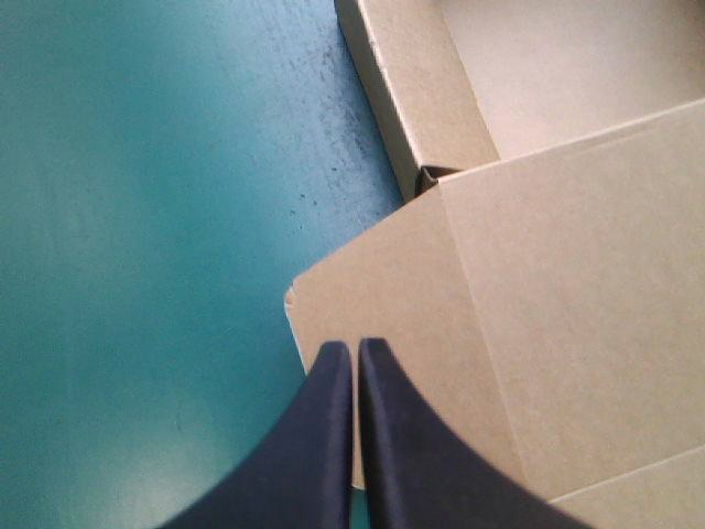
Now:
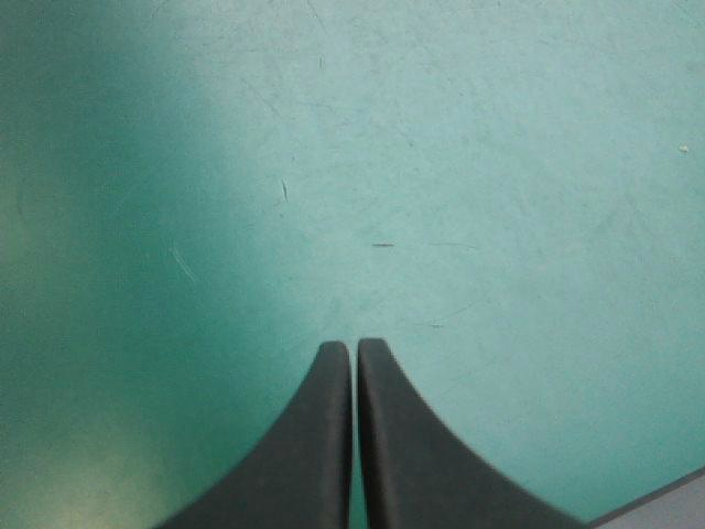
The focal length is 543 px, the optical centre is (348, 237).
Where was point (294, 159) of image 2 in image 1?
hidden
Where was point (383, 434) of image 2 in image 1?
on the gripper
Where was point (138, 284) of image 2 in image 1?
hidden
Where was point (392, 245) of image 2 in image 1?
hidden
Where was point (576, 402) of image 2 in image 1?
out of view
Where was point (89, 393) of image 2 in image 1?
out of view
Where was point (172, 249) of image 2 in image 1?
hidden
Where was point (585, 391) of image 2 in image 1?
out of view
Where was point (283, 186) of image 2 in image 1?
hidden
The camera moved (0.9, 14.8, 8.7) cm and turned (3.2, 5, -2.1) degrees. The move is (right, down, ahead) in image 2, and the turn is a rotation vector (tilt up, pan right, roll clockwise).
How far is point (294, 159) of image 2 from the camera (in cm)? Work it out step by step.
Match in image 1: hidden, so can't triangulate
Estimated depth ≈ 25.1 cm
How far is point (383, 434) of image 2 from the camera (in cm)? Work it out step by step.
Match in image 1: it moves with the camera, so can't triangulate
Estimated depth ≈ 8.0 cm
